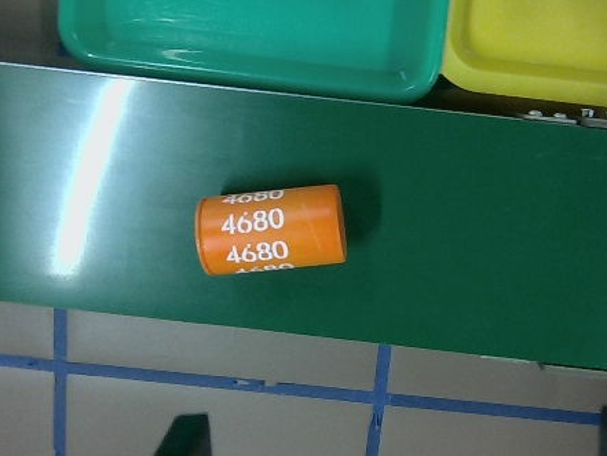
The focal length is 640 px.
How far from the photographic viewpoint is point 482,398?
0.488m

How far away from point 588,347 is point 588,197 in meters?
0.096

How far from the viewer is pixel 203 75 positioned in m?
0.425

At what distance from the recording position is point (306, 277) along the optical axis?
0.406m

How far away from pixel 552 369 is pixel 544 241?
84 mm

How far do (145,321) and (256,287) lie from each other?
131mm

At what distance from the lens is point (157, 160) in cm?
39.8

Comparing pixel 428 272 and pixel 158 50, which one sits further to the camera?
pixel 158 50

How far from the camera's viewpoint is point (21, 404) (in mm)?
527

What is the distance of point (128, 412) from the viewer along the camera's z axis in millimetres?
520

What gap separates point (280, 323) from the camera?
0.413 metres

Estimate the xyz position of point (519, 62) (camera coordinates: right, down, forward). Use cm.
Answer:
(14.8, -11.3, 42.4)

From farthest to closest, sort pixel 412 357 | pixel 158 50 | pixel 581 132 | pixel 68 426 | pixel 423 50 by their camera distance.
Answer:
pixel 68 426
pixel 412 357
pixel 158 50
pixel 423 50
pixel 581 132

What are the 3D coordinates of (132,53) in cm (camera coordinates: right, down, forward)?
(-11.6, -12.0, 44.1)

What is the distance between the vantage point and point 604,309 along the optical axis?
0.389 m

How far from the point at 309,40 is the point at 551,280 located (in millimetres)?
226

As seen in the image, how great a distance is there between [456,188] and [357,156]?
63 mm

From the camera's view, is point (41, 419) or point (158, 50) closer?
point (158, 50)

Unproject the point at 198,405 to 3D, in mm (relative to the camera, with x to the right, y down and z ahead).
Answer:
(-81, 138, 512)

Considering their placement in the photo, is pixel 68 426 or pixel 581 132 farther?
pixel 68 426

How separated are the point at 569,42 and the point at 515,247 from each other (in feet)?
0.499

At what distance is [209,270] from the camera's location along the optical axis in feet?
1.276

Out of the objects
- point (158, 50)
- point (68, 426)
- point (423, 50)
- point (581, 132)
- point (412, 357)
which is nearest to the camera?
point (581, 132)
